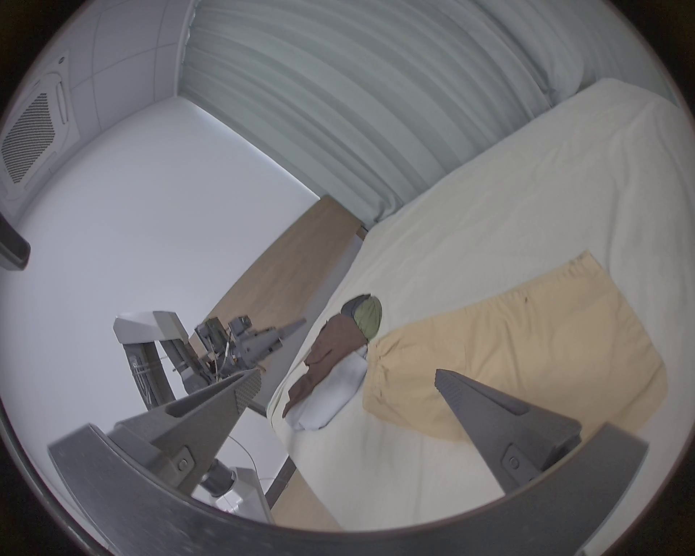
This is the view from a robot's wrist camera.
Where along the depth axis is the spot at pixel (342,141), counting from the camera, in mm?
1073
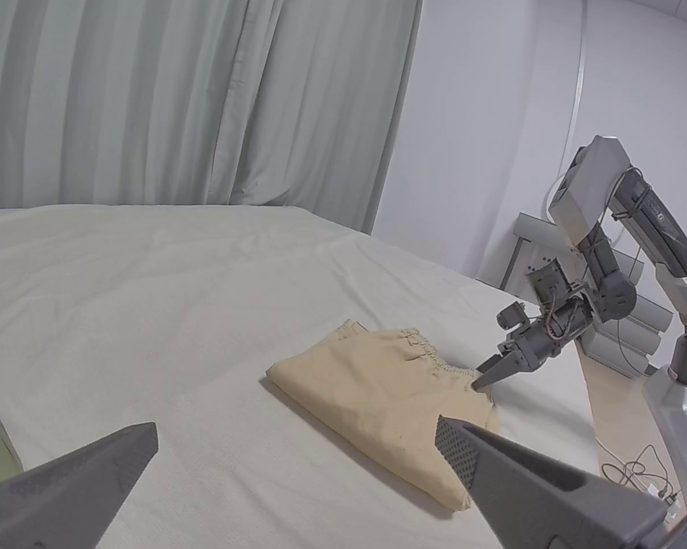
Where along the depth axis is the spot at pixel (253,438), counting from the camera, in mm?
260
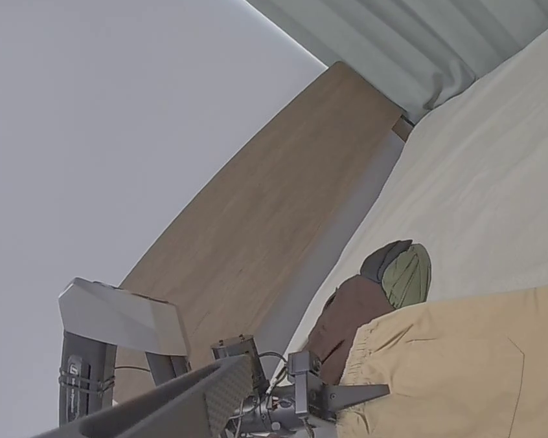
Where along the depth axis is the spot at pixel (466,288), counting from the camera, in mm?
431
